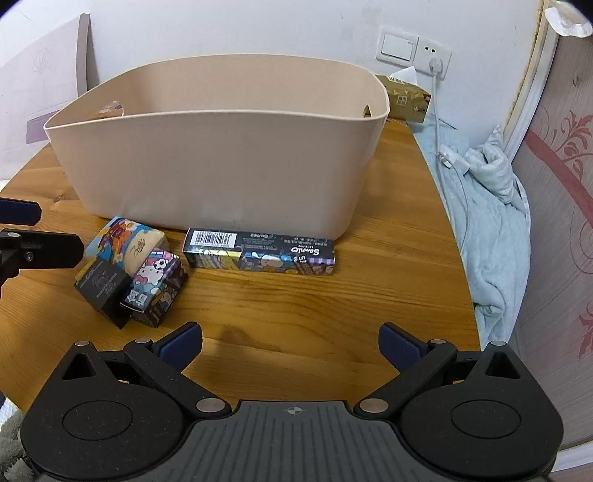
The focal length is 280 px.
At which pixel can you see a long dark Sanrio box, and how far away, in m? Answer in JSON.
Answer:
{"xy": [259, 252], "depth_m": 0.197}

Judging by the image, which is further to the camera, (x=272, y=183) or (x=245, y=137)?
(x=272, y=183)

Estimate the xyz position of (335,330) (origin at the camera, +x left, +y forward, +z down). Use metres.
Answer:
(-0.028, 0.187, 0.049)

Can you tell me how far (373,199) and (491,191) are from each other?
14.15 inches

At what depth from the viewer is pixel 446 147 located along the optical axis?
1.483 ft

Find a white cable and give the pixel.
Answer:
[439, 122]

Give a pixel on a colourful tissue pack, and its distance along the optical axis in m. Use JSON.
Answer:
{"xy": [126, 241], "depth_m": 0.196}

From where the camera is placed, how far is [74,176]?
183 mm

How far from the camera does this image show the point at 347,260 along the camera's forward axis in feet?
0.744

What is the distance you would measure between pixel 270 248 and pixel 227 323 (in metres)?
0.062

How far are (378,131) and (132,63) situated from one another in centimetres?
78.8

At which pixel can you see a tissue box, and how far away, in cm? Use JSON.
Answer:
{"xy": [404, 95], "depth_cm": 40.6}

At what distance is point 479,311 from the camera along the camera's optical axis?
36.7 centimetres

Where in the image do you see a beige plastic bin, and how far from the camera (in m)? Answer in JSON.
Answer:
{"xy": [219, 167], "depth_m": 0.162}

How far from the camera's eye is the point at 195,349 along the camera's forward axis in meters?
0.120

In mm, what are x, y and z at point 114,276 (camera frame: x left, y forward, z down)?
(126, 164, 11)

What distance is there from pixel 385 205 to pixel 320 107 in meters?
0.145

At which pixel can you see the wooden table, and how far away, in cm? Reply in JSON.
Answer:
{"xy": [297, 308], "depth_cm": 19.6}

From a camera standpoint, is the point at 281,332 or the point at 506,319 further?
the point at 506,319

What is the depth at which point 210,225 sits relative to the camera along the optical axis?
21.0cm

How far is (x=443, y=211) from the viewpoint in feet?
0.928

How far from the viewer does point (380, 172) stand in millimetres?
318

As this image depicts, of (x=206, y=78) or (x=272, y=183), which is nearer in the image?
(x=272, y=183)
